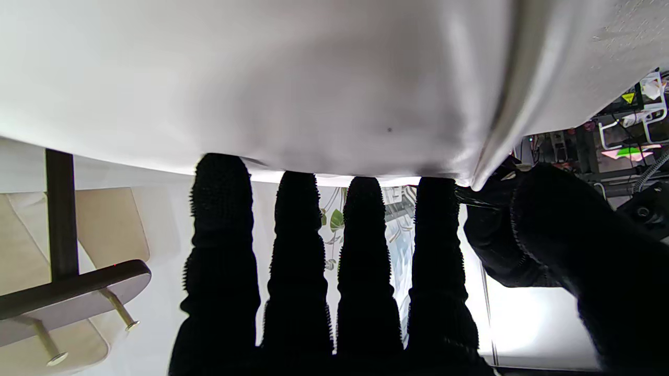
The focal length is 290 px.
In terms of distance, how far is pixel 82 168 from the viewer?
0.376 meters

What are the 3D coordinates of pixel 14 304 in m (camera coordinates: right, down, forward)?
(-0.203, 0.074, 0.173)

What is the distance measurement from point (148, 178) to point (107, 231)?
0.337 feet

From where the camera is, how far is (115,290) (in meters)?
0.228

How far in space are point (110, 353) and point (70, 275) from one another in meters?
0.260

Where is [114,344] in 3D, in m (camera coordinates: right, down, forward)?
(-0.308, 0.216, 0.383)

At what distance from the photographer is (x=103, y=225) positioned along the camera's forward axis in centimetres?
38.8

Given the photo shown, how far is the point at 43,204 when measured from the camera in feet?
1.116

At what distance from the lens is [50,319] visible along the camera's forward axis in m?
0.196

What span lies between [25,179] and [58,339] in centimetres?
19.4

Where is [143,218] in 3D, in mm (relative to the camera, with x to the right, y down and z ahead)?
(-309, 51, 444)

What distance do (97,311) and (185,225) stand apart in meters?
0.300

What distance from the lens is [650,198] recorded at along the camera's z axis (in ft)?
0.741

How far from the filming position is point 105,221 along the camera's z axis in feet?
1.281

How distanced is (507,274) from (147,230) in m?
0.489

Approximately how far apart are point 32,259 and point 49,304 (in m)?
0.218

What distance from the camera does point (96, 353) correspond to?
36.4 cm

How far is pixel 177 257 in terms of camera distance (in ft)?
1.611
